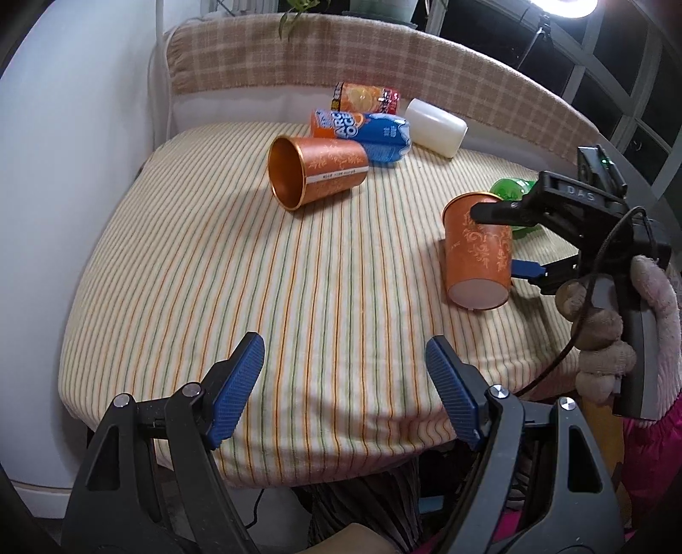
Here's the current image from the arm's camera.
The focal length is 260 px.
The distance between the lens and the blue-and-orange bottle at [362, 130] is 0.275 m.
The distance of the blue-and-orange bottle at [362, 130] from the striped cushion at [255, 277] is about 0.206 m.
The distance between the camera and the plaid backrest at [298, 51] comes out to 0.295 m.
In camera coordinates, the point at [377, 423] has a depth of 0.146 m.
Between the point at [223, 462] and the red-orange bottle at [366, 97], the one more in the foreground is the point at [223, 462].
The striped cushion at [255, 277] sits 0.197 m from the camera.
